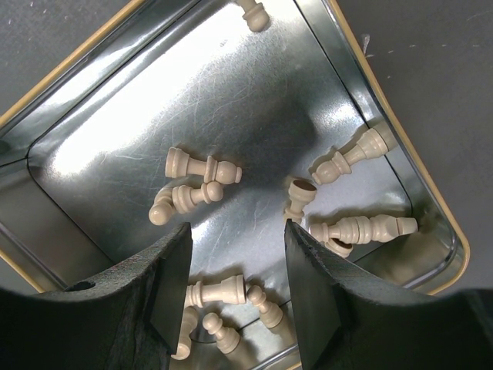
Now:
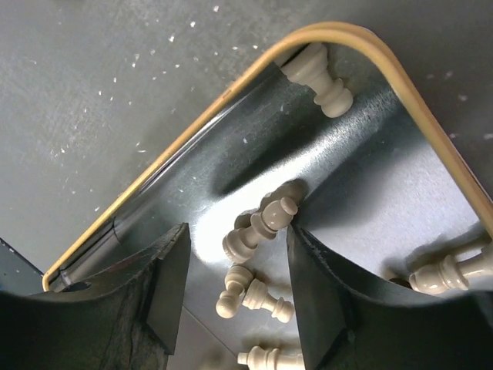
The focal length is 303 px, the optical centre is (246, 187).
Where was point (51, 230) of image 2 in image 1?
out of view
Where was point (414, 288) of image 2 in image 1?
[316, 179]
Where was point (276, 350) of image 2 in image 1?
[201, 281]
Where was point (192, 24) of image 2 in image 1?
out of view
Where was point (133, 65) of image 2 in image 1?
out of view
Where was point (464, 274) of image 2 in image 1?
[348, 159]
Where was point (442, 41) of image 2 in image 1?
out of view
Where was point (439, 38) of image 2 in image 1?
out of view
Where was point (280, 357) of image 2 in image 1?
[205, 286]
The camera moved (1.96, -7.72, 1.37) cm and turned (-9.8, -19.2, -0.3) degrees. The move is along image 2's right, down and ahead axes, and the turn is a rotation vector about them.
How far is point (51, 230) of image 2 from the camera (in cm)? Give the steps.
In image 1: out of view, so can't triangulate
Depth by eye ≈ 22.3 cm
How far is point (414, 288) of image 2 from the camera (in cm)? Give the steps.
In image 1: (316, 179)
Lens distortion: small
With the camera's turn undone = (316, 179) rotated by (9.8, 19.2, 0.3) degrees = (440, 121)
Parallax in y = 121 - 288 = -167 px
Pixels from centre = 121 - 187 = -66 px
Depth = (focal length * move down - pixels from centre * move ahead) / parallax = (303 * (-7.72) - (-66) * 1.37) / (-167) = (-2339.16 - (-90.42)) / (-167) = -2248.74 / (-167) = 13.5 cm
